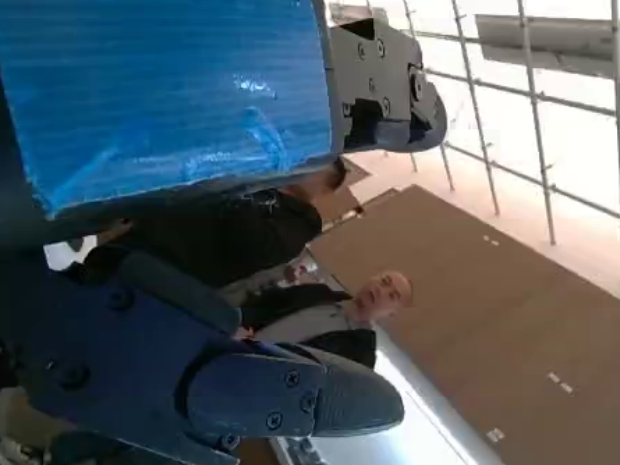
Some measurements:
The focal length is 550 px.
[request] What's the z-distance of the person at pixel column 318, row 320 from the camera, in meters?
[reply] 1.993 meters
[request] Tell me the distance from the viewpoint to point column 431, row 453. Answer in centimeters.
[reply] 222.7 centimeters
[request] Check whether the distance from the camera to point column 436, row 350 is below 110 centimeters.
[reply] no
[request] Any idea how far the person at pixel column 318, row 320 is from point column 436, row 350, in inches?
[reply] 27.9 inches
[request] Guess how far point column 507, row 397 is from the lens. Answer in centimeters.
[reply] 205.0 centimeters
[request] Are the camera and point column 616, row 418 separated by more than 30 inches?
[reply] yes
